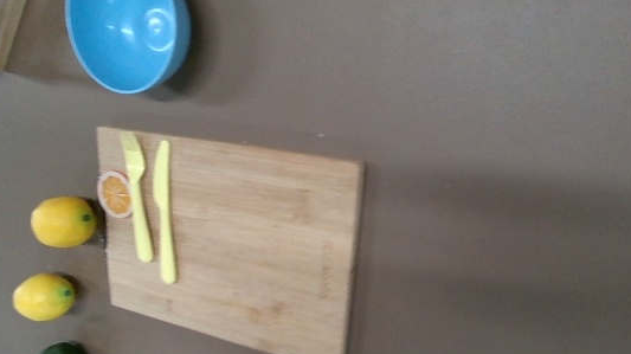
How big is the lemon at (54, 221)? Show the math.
Physical size ≈ 7.5 cm
Edges: (31, 221), (95, 221)
Size in pixels = 95 - 31 = 64 px
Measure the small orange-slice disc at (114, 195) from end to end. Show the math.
Physical size ≈ 5.7 cm
Edges: (114, 171), (114, 217)
Size in pixels = 217 - 171 = 46 px
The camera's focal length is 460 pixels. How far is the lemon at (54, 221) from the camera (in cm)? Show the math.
Depth = focal length * physical size / size in pixels = 460 * 7.5 / 64 = 53.9 cm
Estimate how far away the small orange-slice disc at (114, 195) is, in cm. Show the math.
Depth = focal length * physical size / size in pixels = 460 * 5.7 / 46 = 57.0 cm
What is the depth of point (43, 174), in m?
0.61
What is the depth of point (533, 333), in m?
0.44
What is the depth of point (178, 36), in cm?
43.0
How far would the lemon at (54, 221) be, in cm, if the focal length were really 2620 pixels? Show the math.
Depth = focal length * physical size / size in pixels = 2620 * 7.5 / 64 = 307.0 cm
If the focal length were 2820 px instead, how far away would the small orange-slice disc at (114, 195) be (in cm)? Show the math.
Depth = focal length * physical size / size in pixels = 2820 * 5.7 / 46 = 349.4 cm
